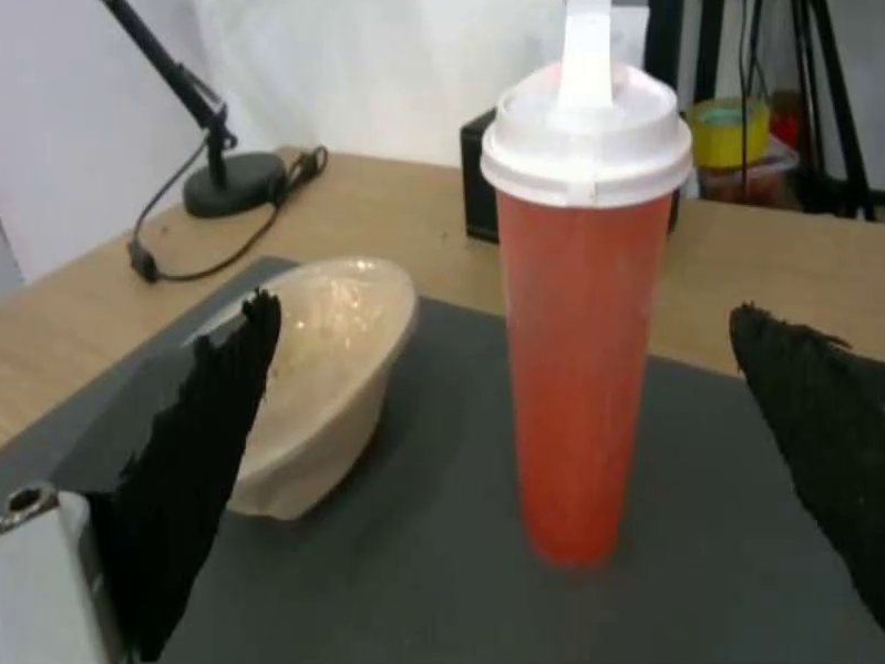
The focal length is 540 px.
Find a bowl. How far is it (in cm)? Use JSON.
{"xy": [349, 308], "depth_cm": 42.6}
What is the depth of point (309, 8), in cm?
85.1
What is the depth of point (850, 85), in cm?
249.2
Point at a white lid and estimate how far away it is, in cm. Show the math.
Location: (589, 134)
Edge pixels: (533, 74), (689, 171)
Span in the image = √((689 - 533)² + (171 - 74)²) = 184 px
True span ≈ 7.4 cm
Distance from the camera = focal length · true span / span in the image = 540 · 7.4 / 184 = 21.7 cm
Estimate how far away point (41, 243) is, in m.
0.985
